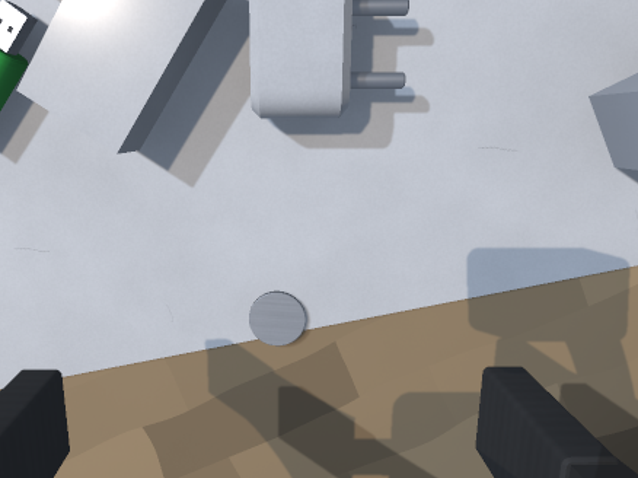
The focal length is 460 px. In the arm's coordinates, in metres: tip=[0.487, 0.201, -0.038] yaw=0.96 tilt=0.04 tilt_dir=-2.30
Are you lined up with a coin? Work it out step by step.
Coin: pixel (277, 318)
Spot straight below the gripper: (279, 309)
Gap right in the picture ≈ 0.000 m
Gap up in the picture ≈ -0.003 m
Picture right, in the arm's axes = (cos(yaw), sin(yaw)) = (cos(0.96), sin(0.96)) = (0.574, 0.819)
Picture up, in the arm's axes = (-sin(yaw), cos(yaw)) = (-0.819, 0.574)
Move = gap right × picture right + gap up × picture up = 0.000 × (0.574, 0.819) + (-0.003) × (-0.819, 0.574) = (0.002, -0.002) m
Goal = tip + move = (0.487, 0.201) + (0.002, -0.002) = (0.489, 0.199) m
Distance to move = √(0.002² + (-0.002)²) = 0.003 m
Lined up (within 0.02 m)? 0.003 < 0.02, so yes
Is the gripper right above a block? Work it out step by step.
Block: pixel (125, 29)
Spot straight below the gripper: (279, 309)
Gap right in the picture ≈ -0.039 m
Gap up in the picture ≈ 0.084 m
Picture right, in the arm's axes = (cos(yaw), sin(yaw)) = (cos(0.96), sin(0.96)) = (0.574, 0.819)
Picture up, in the arm's axes = (-sin(yaw), cos(yaw)) = (-0.819, 0.574)
Move = gap right × picture right + gap up × picture up = -0.039 × (0.574, 0.819) + 0.084 × (-0.819, 0.574) = (-0.091, 0.016) m
Goal = tip + move = (0.487, 0.201) + (-0.091, 0.016) = (0.396, 0.217) m
Distance to move = √((-0.091)² + 0.016²) = 0.092 m
Lined up (within 0.02 m)? 0.092 ≥ 0.02, so no
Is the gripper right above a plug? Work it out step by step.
Plug: pixel (309, 40)
Spot straight below the gripper: (279, 309)
Gap right in the picture ≈ 0.008 m
Gap up in the picture ≈ 0.080 m
Picture right, in the arm's axes = (cos(yaw), sin(yaw)) = (cos(0.96), sin(0.96)) = (0.574, 0.819)
Picture up, in the arm's axes = (-sin(yaw), cos(yaw)) = (-0.819, 0.574)
Move = gap right × picture right + gap up × picture up = 0.008 × (0.574, 0.819) + 0.080 × (-0.819, 0.574) = (-0.061, 0.052) m
Goal = tip + move = (0.487, 0.201) + (-0.061, 0.052) = (0.426, 0.253) m
Distance to move = √((-0.061)² + 0.052²) = 0.080 m
Lined up (within 0.02 m)? 0.080 ≥ 0.02, so no
